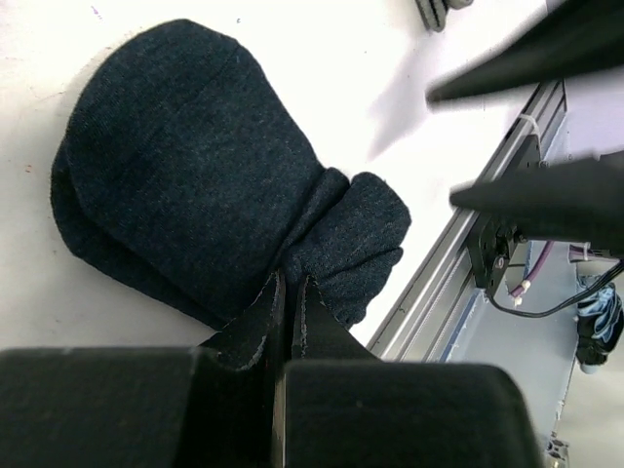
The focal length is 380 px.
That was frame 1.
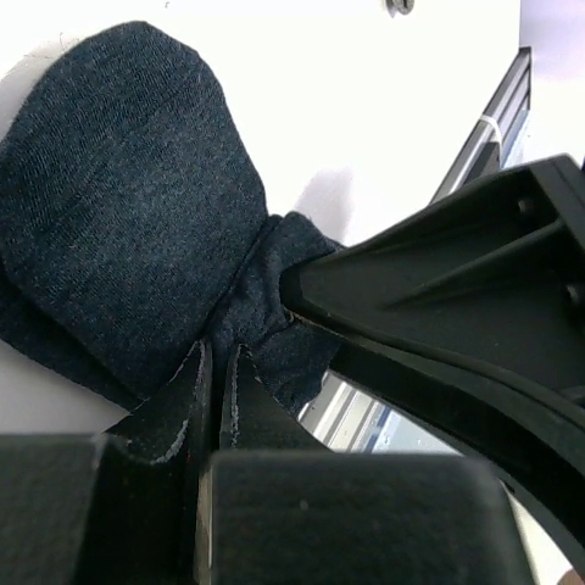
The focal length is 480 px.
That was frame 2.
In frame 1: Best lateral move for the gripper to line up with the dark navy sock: left.
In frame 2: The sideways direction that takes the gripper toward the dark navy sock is left.
